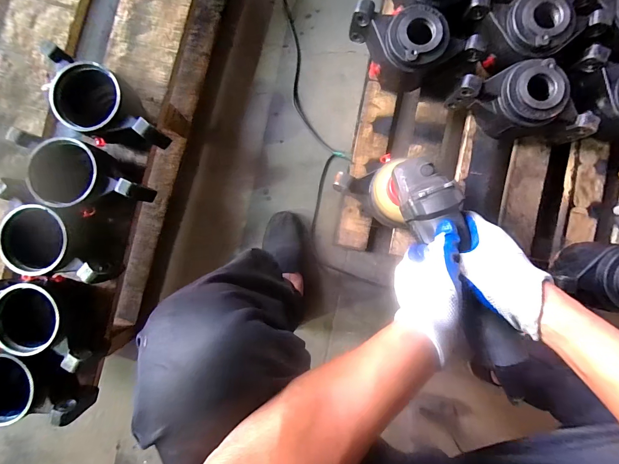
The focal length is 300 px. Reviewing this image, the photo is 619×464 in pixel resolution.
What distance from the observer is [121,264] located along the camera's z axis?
22.02 inches

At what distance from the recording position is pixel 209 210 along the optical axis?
2.238ft

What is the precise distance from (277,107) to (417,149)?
0.327 meters

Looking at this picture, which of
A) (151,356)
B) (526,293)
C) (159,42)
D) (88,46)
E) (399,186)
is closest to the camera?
(151,356)

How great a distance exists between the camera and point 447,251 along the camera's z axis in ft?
1.097

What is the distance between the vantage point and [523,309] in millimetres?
308

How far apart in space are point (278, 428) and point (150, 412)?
0.297 feet

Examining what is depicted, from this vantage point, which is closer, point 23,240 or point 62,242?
point 62,242

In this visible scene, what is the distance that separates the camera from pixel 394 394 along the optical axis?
257 millimetres

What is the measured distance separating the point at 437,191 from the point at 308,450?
29.5 centimetres

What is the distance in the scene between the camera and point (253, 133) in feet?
2.276

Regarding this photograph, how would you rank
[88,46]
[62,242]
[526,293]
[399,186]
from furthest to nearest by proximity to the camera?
[88,46]
[62,242]
[399,186]
[526,293]

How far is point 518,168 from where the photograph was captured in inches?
23.58

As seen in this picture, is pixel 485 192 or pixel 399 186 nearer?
pixel 399 186

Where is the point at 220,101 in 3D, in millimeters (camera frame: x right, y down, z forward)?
(-210, -307, 695)

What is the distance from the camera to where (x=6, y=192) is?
502 millimetres

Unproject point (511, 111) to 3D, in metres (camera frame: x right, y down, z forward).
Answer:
(0.334, -0.202, 0.509)

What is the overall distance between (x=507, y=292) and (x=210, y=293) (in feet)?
0.950

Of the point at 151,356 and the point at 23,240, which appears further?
the point at 23,240

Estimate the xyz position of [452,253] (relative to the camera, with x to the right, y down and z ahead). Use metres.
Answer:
(0.154, 0.023, 0.335)

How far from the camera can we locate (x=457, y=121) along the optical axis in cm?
69.5

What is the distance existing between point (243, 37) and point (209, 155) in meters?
0.286

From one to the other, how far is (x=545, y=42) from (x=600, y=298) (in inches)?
16.78
